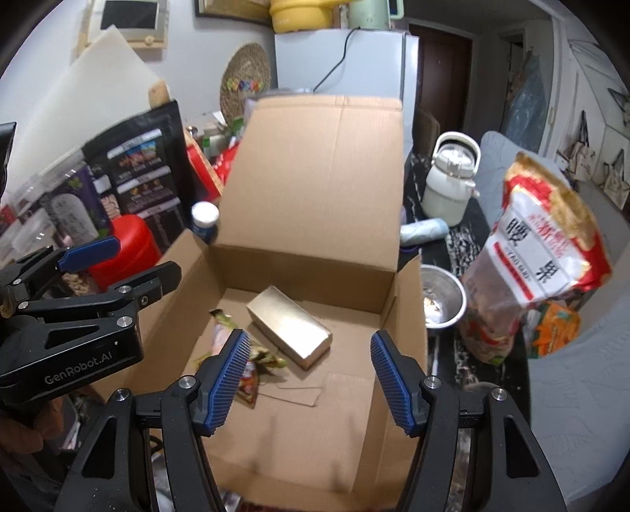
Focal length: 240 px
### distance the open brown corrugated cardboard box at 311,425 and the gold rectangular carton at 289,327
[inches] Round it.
4 inches

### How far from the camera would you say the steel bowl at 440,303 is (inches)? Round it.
12 inches

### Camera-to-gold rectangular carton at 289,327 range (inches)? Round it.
10 inches

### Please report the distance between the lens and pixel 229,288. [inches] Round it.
14 inches

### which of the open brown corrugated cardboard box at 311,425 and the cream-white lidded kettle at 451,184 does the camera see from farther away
the cream-white lidded kettle

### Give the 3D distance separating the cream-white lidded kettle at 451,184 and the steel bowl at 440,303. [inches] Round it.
9 inches

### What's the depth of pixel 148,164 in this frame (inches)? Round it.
10 inches

